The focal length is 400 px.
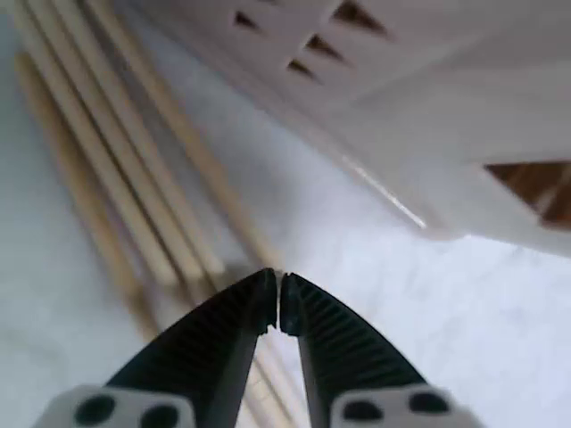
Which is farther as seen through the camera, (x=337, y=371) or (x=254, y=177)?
(x=254, y=177)

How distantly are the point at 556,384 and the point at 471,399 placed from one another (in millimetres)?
45

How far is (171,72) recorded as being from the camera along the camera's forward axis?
0.130m

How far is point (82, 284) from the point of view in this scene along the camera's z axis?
5.05 inches

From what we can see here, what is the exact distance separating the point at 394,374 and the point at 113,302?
9.0cm

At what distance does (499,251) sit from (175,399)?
0.141 meters

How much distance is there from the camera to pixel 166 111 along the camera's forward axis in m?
0.126

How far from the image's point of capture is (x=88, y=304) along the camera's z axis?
0.129 m

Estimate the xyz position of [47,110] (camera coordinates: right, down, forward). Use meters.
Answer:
(-0.071, -0.030, 0.116)

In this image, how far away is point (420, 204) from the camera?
14.9 cm

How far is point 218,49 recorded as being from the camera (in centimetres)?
13.0

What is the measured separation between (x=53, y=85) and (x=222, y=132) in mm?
50

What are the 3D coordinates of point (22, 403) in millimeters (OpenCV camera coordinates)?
(-87, 61, 128)

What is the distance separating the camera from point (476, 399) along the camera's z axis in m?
0.169

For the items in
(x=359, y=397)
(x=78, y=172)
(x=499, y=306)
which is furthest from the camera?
(x=499, y=306)

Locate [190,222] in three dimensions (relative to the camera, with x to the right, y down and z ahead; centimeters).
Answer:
(-3.3, 0.3, 12.8)

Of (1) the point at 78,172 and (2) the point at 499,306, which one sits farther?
(2) the point at 499,306

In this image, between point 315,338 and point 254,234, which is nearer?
point 315,338

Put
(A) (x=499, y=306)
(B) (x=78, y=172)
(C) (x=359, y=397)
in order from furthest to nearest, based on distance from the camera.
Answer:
1. (A) (x=499, y=306)
2. (B) (x=78, y=172)
3. (C) (x=359, y=397)

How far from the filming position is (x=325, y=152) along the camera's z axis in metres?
0.145

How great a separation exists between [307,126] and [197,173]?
4.1 cm

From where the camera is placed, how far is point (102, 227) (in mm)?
122

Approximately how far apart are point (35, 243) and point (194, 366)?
0.072 metres
